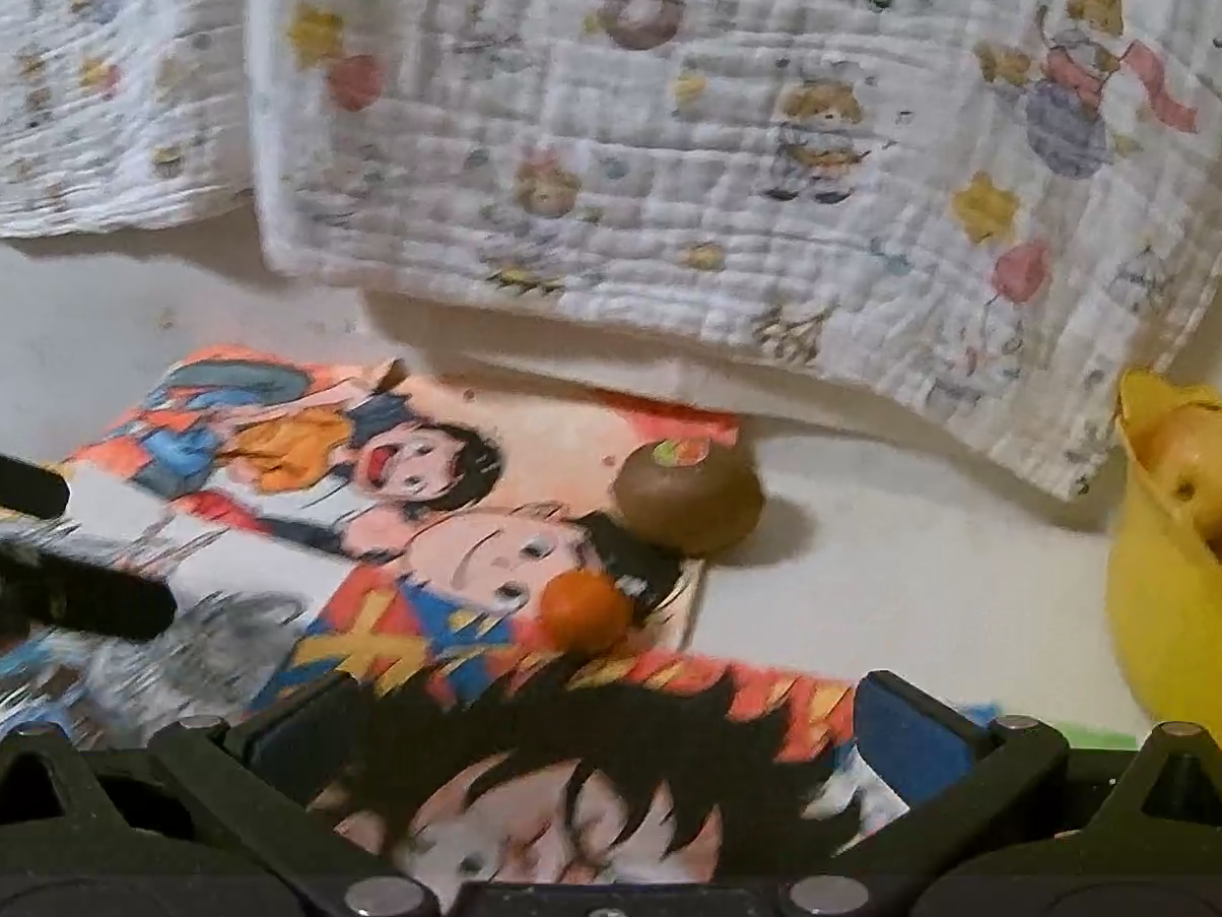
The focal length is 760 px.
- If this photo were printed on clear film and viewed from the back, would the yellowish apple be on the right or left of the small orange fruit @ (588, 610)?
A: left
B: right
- A
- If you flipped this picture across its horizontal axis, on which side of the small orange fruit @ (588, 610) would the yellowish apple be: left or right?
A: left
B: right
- B
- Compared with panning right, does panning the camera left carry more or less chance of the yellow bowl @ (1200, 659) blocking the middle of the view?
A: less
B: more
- A
